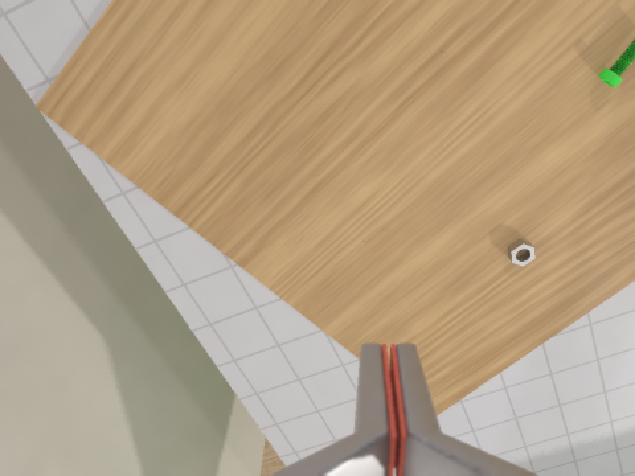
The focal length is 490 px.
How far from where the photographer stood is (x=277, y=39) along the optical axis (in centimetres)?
28.3

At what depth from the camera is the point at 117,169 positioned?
0.32 meters

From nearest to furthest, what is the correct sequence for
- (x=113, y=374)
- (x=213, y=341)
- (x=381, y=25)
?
(x=381, y=25)
(x=213, y=341)
(x=113, y=374)

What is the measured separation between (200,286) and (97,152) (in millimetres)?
114

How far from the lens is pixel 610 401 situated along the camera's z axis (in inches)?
16.06

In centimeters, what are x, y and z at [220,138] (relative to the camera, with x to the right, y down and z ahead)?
(-6.1, -6.3, 31.0)

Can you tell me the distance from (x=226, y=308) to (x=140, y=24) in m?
0.20

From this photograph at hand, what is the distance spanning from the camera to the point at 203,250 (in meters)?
0.35

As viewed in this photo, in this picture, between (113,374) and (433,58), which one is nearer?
(433,58)

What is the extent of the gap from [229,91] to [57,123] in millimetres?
108

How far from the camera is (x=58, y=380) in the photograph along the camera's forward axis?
0.47m

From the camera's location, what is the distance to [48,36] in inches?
11.35

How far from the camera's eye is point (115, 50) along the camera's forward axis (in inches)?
11.37

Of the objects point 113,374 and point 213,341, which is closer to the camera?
point 213,341

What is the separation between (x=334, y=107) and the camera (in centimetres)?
29.9

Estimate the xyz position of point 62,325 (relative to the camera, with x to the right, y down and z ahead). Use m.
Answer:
(-0.254, 0.088, 0.504)

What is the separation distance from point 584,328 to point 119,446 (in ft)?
1.51
